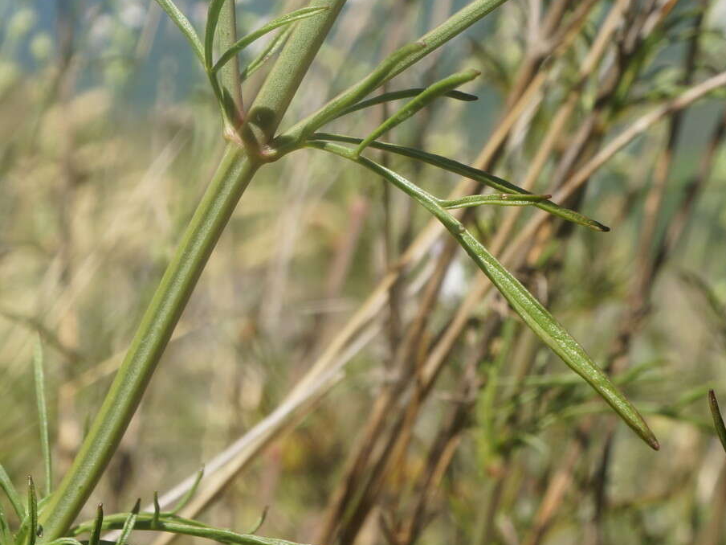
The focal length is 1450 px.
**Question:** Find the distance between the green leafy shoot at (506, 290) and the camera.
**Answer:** 0.147m.

